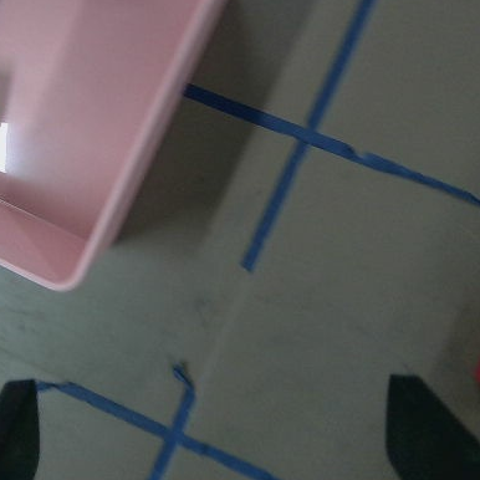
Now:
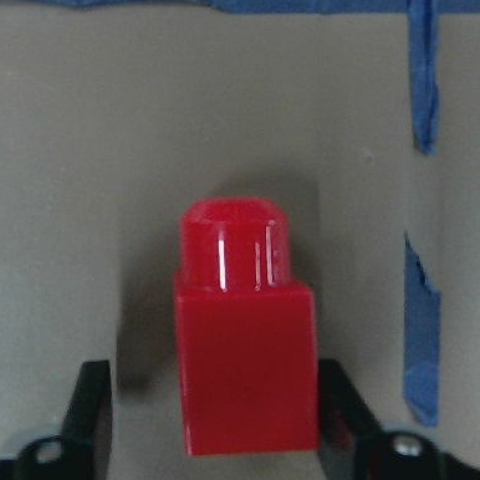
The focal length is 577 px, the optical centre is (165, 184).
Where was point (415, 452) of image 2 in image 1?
on the gripper
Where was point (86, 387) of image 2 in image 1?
on the gripper
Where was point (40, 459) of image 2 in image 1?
on the gripper
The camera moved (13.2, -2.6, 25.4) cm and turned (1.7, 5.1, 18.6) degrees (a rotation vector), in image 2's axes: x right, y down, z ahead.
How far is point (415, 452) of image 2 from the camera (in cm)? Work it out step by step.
In image 1: it moves with the camera, so can't triangulate
Depth by eye ≈ 10.7 cm
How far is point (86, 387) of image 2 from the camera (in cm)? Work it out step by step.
In image 1: it moves with the camera, so can't triangulate
Depth by eye ≈ 14.0 cm
